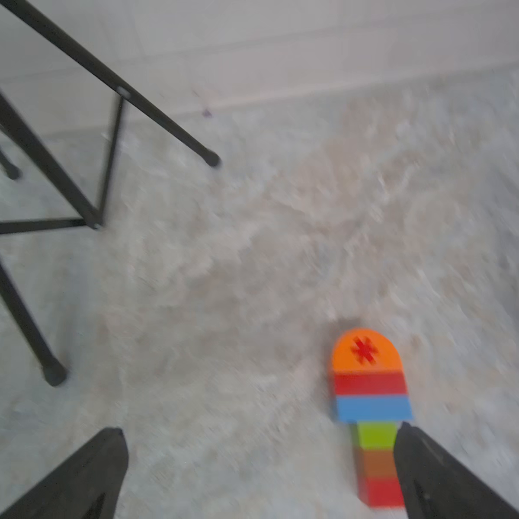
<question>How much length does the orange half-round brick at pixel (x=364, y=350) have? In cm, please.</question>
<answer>5.9 cm</answer>
